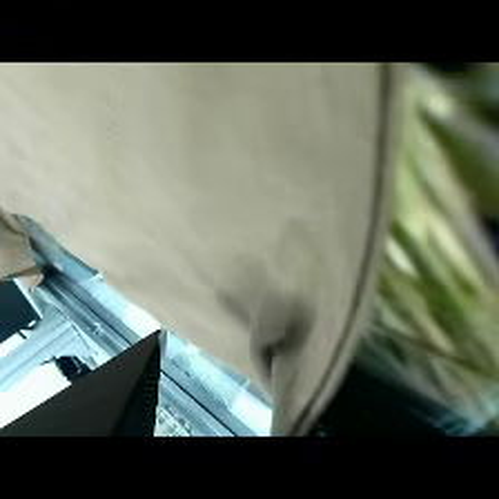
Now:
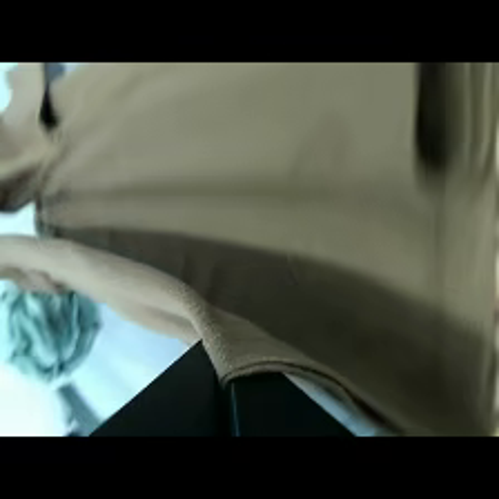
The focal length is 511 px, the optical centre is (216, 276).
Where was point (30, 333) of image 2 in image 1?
out of view
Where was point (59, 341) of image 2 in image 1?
out of view
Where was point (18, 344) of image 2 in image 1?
out of view
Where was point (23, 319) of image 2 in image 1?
out of view
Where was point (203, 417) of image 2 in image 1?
on the gripper
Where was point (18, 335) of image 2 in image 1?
out of view
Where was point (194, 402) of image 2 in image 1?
on the gripper
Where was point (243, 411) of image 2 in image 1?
on the gripper
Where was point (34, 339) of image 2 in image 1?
out of view
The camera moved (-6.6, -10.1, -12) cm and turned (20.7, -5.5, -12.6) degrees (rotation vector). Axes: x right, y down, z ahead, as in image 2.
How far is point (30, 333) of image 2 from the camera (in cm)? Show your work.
In image 1: out of view, so can't triangulate
Estimated depth ≈ 85.5 cm
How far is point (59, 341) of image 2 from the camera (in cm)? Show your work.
In image 1: out of view, so can't triangulate
Estimated depth ≈ 88.6 cm
